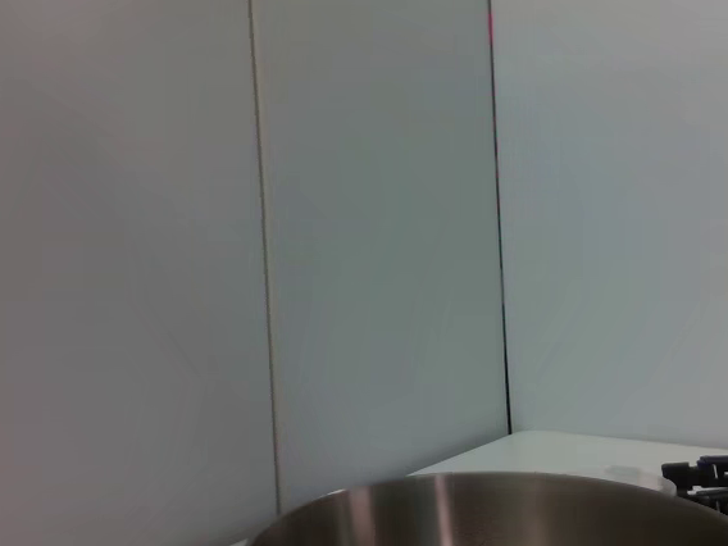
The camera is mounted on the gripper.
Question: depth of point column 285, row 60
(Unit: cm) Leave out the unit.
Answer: 70.0

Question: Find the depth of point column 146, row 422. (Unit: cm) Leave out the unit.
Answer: 56.9

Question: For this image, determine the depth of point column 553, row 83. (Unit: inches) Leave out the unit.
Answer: 36.8

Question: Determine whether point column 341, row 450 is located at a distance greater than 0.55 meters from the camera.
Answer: Yes.

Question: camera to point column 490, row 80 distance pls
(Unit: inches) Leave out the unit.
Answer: 38.4

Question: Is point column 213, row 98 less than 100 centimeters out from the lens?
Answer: Yes.

